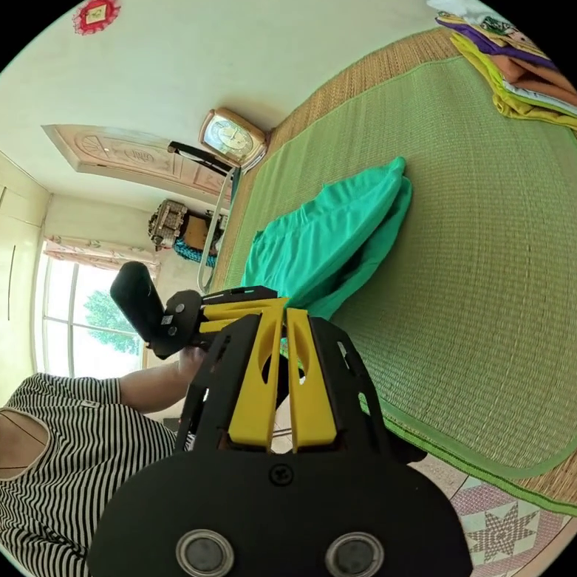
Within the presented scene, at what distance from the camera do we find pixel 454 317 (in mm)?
200

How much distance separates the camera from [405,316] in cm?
25.5

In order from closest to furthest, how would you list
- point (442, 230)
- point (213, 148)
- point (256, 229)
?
point (442, 230)
point (256, 229)
point (213, 148)

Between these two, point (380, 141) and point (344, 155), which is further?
point (344, 155)

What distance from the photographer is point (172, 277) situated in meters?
3.093

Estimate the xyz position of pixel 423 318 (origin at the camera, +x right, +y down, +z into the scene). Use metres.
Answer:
(0.174, 0.034, 0.233)

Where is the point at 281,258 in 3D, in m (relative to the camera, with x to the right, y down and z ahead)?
(-0.018, -0.081, 0.566)

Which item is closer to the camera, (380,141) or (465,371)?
(465,371)

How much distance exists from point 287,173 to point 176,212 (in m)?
2.178

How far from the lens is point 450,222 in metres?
0.228

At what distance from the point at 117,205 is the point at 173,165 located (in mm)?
1795

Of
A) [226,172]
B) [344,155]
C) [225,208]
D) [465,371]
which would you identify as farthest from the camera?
[225,208]

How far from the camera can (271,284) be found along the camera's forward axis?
57.0cm

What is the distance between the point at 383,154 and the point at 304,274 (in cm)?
30.8

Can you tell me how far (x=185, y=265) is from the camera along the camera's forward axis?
10.402 ft

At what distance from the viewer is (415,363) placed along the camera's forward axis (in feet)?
0.730

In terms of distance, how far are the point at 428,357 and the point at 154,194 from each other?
295.7 cm

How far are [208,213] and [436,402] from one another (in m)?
2.915

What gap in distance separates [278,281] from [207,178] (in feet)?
6.151

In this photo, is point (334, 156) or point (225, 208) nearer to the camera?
point (334, 156)

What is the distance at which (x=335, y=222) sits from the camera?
1.364ft

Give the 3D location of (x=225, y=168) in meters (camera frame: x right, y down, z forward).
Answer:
(-0.468, -0.922, 1.423)

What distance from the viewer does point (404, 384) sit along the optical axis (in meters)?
0.224
